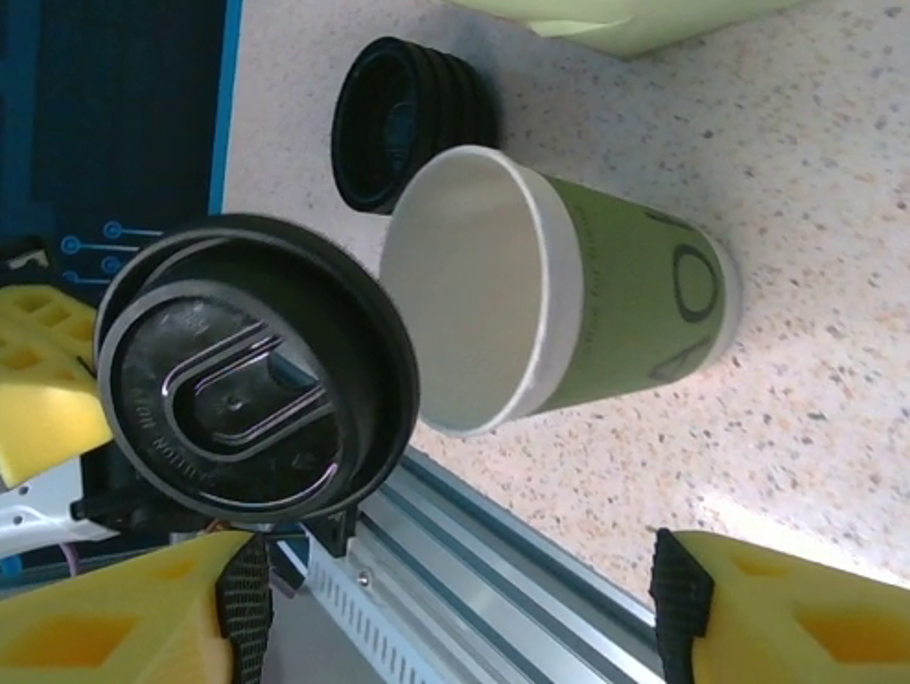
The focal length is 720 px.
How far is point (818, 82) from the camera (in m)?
0.241
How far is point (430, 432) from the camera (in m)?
0.421
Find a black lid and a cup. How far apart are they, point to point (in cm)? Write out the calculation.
Black lid: at (258, 371), depth ≈ 16.7 cm
Cup: at (546, 294), depth ≈ 18.8 cm
Difference across the image ≈ 7.2 cm
Depth difference = 18.8 - 16.7 = 2.1 cm
Distance = √(difference across the image² + depth difference²) = √(7.2² + 2.1²) = 7.5 cm
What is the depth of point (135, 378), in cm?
17.8
